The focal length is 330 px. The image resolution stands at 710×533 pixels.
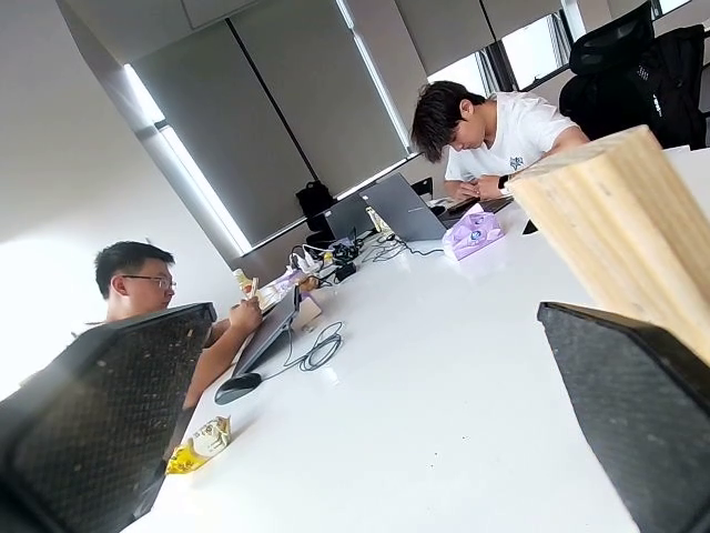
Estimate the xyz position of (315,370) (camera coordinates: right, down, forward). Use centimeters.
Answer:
(-9.5, 15.2, 62.3)

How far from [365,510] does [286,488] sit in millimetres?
121

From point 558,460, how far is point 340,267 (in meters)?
1.02

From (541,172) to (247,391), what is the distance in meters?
0.70

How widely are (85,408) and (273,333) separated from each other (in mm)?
749

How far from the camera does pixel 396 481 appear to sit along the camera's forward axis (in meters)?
0.32

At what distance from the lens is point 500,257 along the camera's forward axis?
2.155 feet

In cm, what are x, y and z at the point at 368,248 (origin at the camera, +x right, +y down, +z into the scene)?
(0.8, -16.8, 139.5)

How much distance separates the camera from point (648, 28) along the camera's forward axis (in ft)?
3.53

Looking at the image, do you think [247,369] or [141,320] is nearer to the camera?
[141,320]

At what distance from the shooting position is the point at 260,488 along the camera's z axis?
0.41 m

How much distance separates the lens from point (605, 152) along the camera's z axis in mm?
85

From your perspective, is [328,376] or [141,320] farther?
[328,376]

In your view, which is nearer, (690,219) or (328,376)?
(690,219)

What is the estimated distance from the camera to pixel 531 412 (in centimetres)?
31.3

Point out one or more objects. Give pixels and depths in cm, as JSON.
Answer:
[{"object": "yellow wrapper", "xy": [200, 442], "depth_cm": 51.1}]

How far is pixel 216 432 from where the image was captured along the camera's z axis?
52.3 cm

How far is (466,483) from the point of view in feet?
0.93
